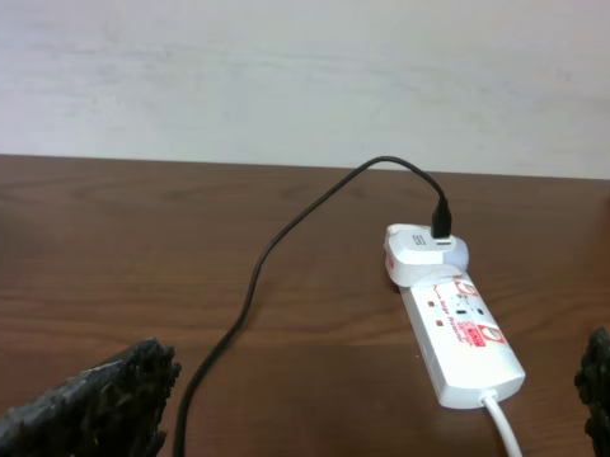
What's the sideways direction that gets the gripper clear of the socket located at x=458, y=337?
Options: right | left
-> left
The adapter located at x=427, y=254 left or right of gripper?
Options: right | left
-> right
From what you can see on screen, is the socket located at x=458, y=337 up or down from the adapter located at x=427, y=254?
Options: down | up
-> down
